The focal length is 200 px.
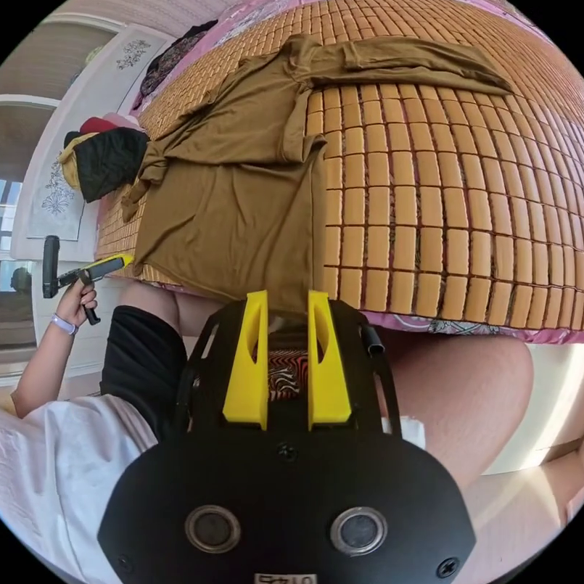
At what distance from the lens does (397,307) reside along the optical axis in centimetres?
15.3

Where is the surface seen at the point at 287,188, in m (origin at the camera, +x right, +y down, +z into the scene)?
(-0.004, -0.107, 0.195)

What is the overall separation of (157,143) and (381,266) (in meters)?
0.447

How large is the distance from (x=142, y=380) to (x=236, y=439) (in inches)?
13.19

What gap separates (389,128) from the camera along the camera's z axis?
0.143 meters

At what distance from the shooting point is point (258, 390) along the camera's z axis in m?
0.065

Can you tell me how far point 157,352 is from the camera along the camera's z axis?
0.317 meters

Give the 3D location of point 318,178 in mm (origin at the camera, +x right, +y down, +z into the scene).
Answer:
(26, -109, 177)

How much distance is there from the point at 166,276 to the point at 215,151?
0.215m

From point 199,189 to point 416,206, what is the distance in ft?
0.917

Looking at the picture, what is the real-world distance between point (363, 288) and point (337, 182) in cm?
10.0

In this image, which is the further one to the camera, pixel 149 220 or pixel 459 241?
pixel 149 220

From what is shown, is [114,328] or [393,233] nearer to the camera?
[393,233]

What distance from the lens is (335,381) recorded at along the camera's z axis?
68 millimetres

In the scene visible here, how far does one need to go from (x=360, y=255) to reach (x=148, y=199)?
45.1cm

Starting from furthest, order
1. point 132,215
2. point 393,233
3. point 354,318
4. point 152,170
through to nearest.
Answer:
point 132,215 → point 152,170 → point 393,233 → point 354,318

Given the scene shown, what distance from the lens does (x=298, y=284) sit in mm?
191

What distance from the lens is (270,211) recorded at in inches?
8.06

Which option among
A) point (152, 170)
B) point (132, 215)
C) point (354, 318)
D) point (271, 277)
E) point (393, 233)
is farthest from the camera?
point (132, 215)

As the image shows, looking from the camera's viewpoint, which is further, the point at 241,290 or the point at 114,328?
the point at 114,328

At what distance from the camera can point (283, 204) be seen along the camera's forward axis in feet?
0.648

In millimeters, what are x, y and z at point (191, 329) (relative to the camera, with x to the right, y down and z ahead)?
(-264, 98, 488)

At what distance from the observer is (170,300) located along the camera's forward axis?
1.396 feet
